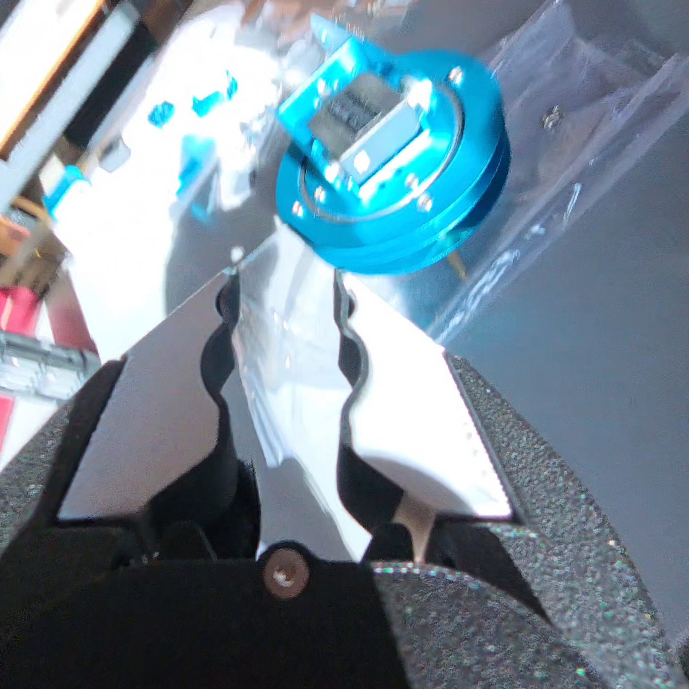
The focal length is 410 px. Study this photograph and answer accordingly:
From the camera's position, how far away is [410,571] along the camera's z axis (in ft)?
0.184

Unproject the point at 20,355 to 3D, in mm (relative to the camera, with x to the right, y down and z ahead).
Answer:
(-273, 9, 307)

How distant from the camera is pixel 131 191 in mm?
444

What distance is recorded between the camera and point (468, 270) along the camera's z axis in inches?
9.62

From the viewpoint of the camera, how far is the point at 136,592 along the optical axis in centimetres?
4.9

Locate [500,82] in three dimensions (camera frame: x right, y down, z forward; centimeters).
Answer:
(10.0, -17.4, 27.0)

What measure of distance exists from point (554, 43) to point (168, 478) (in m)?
0.331

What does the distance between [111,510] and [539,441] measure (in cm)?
7.4

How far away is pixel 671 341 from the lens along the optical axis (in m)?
0.198

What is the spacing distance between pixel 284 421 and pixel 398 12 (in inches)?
13.77

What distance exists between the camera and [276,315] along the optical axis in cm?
29.7

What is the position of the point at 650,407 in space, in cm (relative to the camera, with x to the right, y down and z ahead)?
(12.7, 2.5, 19.5)

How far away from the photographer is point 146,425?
0.241 ft

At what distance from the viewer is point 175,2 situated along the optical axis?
7.426 feet

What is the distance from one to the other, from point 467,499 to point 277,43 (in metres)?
0.484

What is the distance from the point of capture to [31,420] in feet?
1.297
